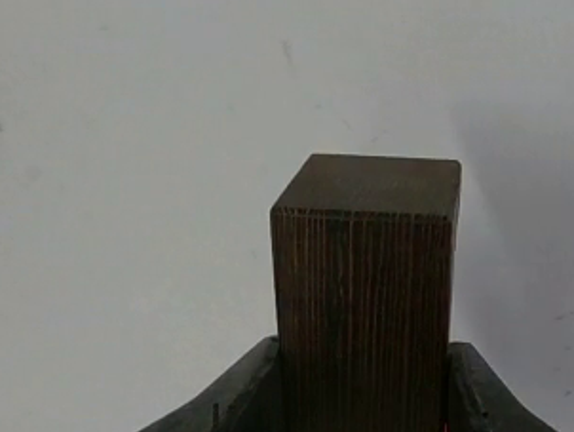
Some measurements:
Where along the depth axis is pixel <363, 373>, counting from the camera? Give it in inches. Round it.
5 inches
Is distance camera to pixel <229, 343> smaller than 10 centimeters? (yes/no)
no
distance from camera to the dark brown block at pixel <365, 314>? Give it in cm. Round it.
12 centimeters
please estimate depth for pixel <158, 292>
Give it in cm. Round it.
24 centimeters
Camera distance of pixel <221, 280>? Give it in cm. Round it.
23 centimeters
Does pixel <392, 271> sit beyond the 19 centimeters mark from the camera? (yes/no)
no
